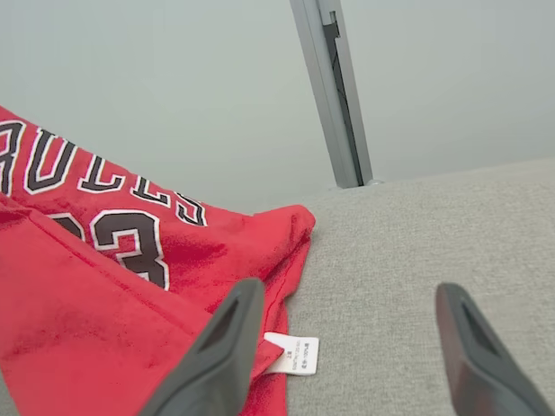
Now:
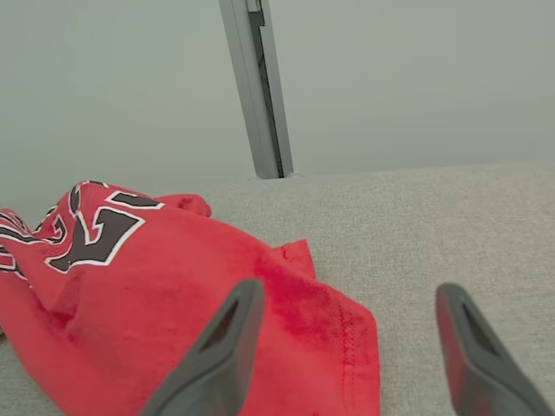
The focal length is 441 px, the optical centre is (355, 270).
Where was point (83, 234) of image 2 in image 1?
moved
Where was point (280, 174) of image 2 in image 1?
[359, 183]
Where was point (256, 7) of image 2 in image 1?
[331, 20]
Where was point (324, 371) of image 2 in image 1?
hidden
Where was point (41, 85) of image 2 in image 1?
[136, 118]
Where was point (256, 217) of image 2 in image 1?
[360, 225]
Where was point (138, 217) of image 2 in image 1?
moved
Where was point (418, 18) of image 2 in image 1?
[495, 10]
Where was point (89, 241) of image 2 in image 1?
moved
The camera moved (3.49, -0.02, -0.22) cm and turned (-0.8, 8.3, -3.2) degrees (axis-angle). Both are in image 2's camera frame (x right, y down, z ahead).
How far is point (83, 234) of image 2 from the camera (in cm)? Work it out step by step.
In image 1: it moved, so can't triangulate
Estimated depth ≈ 24.3 cm
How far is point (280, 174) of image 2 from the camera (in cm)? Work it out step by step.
In image 1: (359, 183)
Lens distortion: small
With the camera's turn undone = (359, 183) rotated by (0.8, -8.3, 3.2) degrees = (300, 174)
Disparity in x = 300 - 280 = 20 px
Pixels from centre = 300 - 355 = -55 px
Depth = (focal length * move right - pixels from centre * move ahead) / disparity = (441 * 3.49 - (-55) * (-0.22)) / 20 = (1539.09 - 12.1) / 20 = 1526.99 / 20 = 76.3 cm
